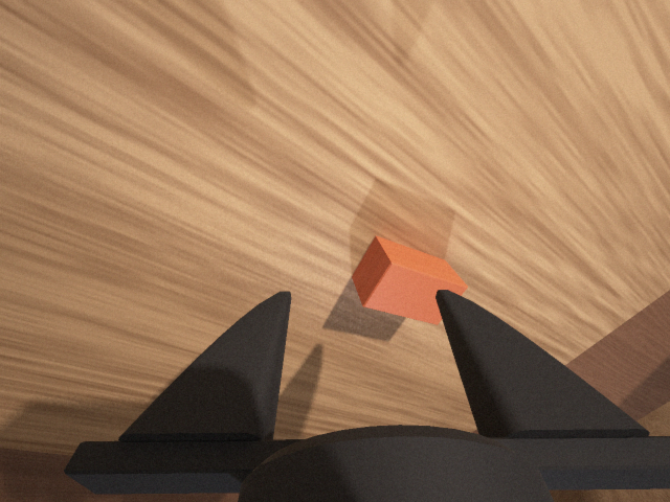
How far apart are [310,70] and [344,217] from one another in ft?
0.205

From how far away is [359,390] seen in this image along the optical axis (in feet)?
0.743

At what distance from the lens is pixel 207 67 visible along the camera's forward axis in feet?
0.349

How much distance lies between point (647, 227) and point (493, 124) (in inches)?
5.50

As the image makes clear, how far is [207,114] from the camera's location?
0.114m

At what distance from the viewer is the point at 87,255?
13.4 centimetres

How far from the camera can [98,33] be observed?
3.81 inches

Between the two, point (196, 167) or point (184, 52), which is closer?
point (184, 52)

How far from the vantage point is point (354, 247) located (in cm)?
15.7

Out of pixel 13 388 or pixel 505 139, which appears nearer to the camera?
pixel 505 139

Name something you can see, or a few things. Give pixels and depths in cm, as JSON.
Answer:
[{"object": "block", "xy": [404, 280], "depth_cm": 14.2}]

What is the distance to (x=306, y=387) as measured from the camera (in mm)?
213

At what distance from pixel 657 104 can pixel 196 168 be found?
214 millimetres

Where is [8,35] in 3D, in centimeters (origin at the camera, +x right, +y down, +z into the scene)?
(-10.0, -6.6, 9.3)

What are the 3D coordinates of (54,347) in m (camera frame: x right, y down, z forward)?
(-0.144, 0.050, 0.157)

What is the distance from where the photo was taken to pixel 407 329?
7.86 inches

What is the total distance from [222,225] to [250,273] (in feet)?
0.097

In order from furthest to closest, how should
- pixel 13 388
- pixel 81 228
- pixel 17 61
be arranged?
1. pixel 13 388
2. pixel 81 228
3. pixel 17 61
